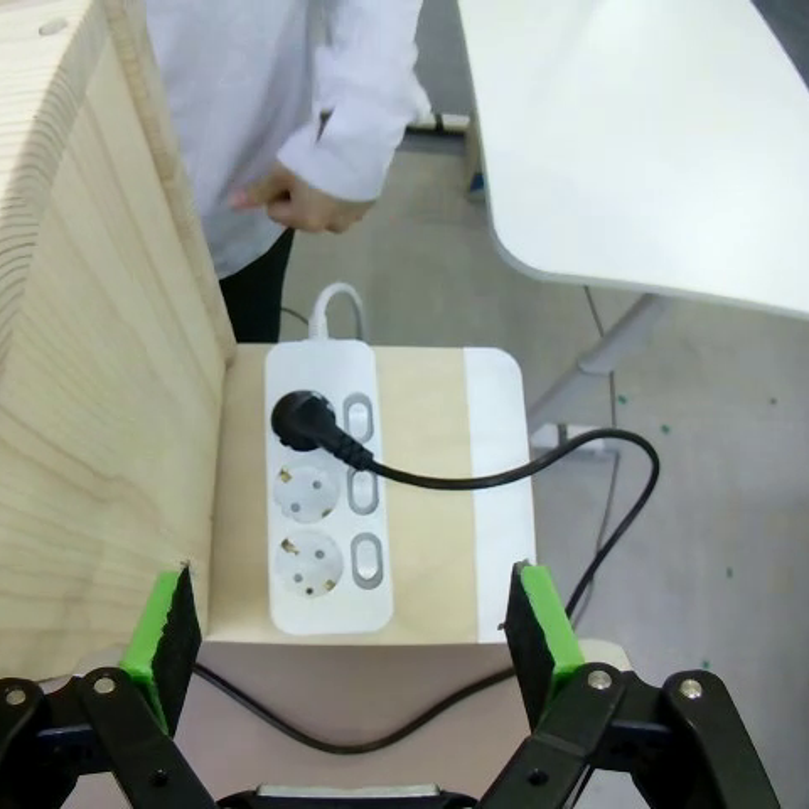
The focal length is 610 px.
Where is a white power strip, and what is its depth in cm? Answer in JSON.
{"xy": [329, 563], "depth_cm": 33.5}
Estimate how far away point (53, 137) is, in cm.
12.6
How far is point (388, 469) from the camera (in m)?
0.39
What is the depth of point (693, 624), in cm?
124.1
